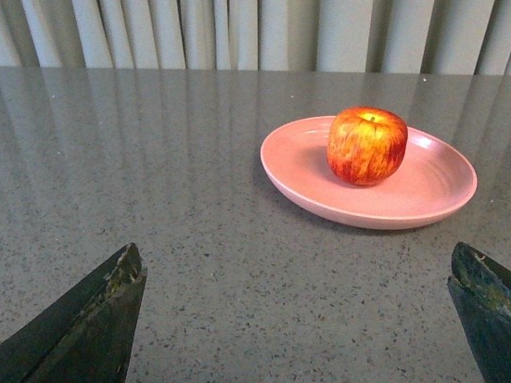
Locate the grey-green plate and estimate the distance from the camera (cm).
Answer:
I don't see a grey-green plate.
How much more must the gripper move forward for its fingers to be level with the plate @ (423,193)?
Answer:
Around 20.4 centimetres
